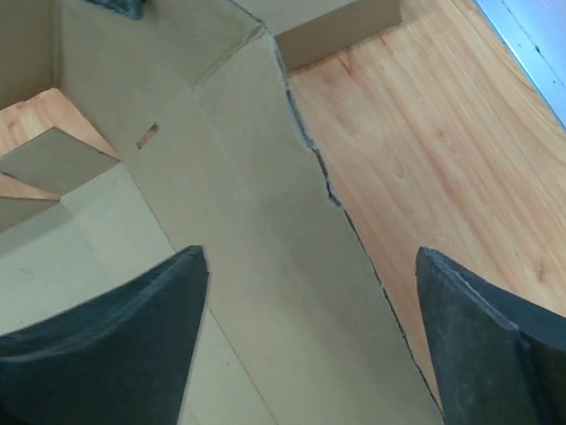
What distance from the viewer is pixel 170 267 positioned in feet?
0.426

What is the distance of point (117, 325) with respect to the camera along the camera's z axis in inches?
3.61

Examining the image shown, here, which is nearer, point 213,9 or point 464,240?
point 213,9

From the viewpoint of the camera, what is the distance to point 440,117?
40.8 centimetres

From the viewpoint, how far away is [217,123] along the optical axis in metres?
0.163

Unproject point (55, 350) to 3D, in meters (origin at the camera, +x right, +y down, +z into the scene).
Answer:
(-0.039, 0.023, 0.080)

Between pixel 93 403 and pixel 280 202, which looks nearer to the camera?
pixel 93 403

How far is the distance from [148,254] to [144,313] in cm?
31.2

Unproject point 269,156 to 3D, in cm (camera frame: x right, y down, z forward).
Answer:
(-0.4, -1.7, 14.1)

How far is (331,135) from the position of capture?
418 millimetres

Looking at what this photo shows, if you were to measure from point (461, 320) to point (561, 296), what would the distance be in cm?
33.0

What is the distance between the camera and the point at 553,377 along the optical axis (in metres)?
0.076

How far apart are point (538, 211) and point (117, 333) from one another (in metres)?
0.391

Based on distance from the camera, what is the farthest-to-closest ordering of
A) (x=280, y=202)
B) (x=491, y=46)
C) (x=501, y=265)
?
1. (x=491, y=46)
2. (x=501, y=265)
3. (x=280, y=202)

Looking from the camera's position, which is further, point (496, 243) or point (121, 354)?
point (496, 243)

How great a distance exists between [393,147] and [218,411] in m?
0.277

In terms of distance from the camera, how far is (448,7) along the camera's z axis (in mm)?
423

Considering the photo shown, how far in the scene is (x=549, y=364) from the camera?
0.075 metres

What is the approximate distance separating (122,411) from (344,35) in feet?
1.252

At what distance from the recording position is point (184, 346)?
12.8 centimetres

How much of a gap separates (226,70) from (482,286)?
94mm

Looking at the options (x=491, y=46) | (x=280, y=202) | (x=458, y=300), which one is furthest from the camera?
(x=491, y=46)

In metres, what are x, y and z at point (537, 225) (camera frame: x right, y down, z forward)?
(0.224, 0.012, 0.383)
